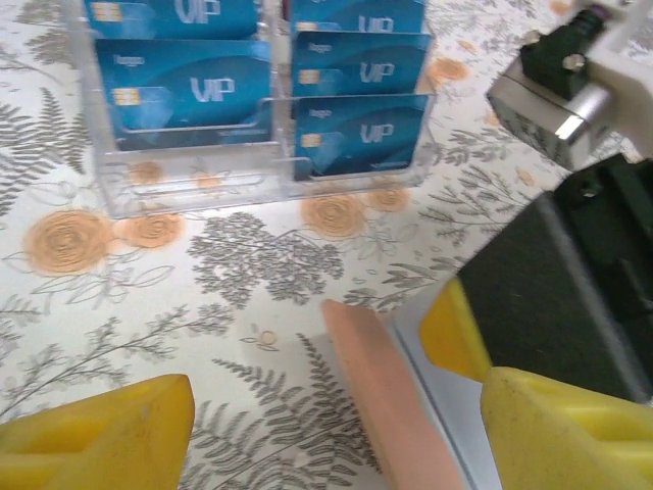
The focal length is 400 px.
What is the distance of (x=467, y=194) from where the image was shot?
0.931ft

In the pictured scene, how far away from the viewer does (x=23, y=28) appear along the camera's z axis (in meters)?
0.28

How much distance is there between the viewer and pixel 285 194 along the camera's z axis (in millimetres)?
250

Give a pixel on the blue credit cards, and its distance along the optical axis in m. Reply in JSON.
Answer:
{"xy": [194, 92], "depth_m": 0.210}

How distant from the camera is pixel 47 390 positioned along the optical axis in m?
0.17

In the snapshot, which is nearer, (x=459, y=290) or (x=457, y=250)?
(x=459, y=290)

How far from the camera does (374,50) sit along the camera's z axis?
23.4 centimetres

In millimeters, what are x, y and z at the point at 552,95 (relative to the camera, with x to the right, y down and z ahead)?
(81, -55, 144)

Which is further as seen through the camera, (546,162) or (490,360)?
(546,162)

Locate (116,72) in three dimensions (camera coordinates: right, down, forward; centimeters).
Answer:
(-10.5, -8.5, 19.5)

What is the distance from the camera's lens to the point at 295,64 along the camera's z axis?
22.5 centimetres

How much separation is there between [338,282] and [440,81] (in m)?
0.23

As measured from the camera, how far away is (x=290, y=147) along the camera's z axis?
0.24 meters

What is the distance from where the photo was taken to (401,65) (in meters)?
0.25

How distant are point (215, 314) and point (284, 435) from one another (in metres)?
0.07

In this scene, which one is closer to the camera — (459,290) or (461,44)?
(459,290)

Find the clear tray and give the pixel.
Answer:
(184, 179)

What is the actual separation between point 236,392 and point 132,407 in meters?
0.12

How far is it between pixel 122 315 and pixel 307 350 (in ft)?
0.30
